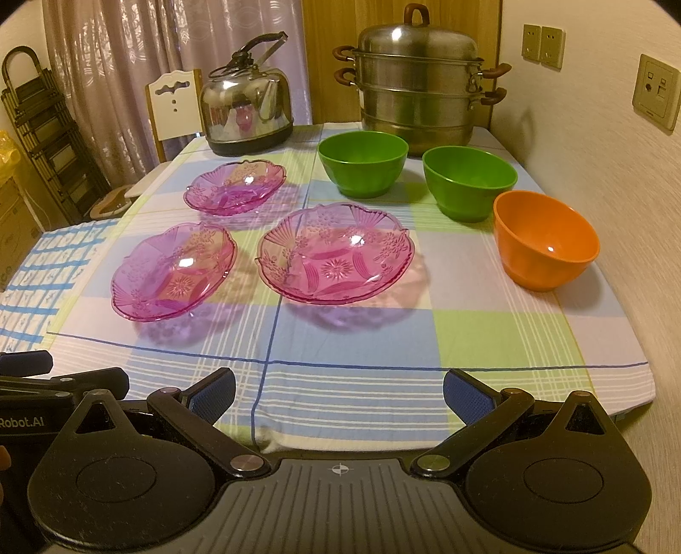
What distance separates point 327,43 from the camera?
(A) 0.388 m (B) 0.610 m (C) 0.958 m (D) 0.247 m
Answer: (B)
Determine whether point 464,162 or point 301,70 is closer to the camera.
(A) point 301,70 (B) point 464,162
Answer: (B)
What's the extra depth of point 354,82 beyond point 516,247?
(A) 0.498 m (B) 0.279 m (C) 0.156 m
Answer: (B)
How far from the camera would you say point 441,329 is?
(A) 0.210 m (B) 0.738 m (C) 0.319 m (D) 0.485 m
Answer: (C)
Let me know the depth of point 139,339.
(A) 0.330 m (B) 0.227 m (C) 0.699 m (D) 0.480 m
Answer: (A)
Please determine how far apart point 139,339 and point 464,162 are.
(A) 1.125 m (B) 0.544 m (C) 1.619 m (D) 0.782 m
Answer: (B)
